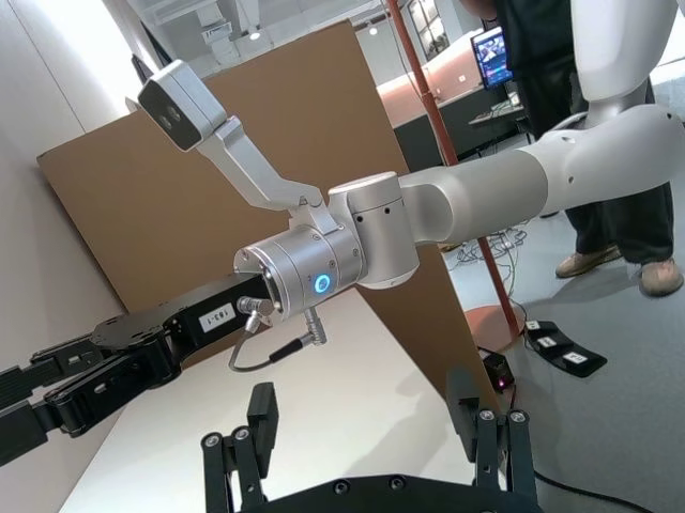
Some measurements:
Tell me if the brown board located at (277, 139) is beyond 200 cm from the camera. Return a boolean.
False
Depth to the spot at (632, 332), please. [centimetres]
About 147.7 cm
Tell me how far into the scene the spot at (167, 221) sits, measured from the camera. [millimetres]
About 904 mm
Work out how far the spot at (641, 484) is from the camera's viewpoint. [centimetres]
About 96.0 cm
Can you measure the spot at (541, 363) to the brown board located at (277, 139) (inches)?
About 48.5 in
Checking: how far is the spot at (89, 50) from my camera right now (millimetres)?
About 1634 mm
